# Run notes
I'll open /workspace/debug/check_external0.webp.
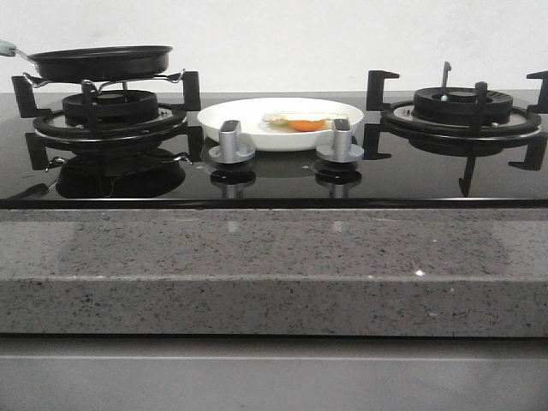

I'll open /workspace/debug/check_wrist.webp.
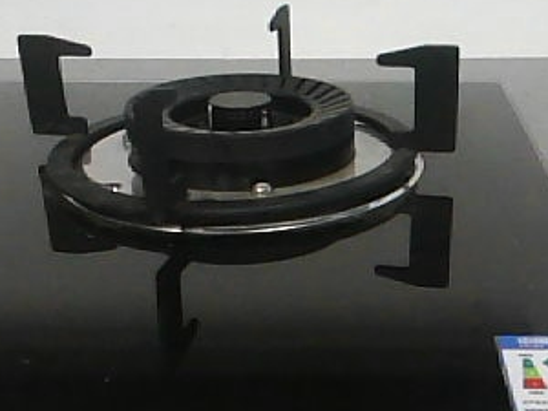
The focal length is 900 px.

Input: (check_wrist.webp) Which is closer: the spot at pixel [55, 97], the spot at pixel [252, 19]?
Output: The spot at pixel [55, 97].
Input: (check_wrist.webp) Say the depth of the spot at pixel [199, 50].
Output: 708 millimeters.
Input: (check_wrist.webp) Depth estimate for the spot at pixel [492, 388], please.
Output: 259 millimeters.
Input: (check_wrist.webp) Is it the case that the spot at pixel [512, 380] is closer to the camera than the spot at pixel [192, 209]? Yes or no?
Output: Yes.
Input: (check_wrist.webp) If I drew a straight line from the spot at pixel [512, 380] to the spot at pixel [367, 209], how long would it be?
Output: 139 millimeters.
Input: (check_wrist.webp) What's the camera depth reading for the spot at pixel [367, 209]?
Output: 387 millimeters.
